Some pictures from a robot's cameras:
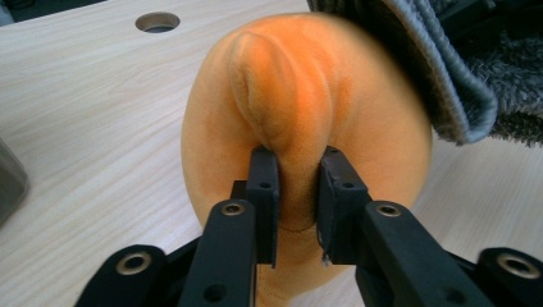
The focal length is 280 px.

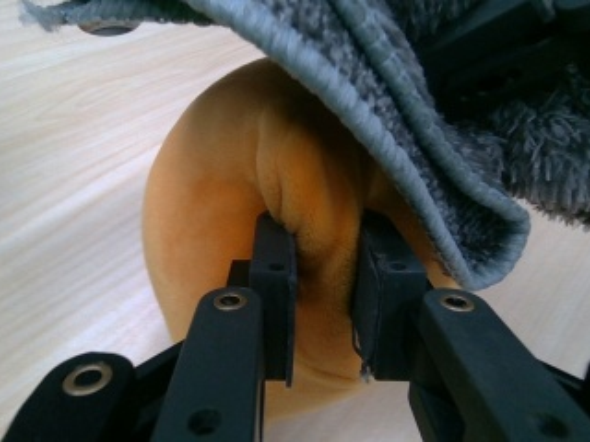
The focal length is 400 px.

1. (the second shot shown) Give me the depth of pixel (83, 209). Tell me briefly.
20.9 centimeters, roughly.
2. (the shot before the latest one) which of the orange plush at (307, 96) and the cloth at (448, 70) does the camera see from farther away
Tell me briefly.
Looks like the cloth.
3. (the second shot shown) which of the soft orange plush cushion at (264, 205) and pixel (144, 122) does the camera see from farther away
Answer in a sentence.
My answer is pixel (144, 122).
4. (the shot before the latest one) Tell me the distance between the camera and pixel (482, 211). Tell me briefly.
19.5 centimeters.
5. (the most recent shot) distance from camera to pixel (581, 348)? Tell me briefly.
Close to 19.7 centimeters.
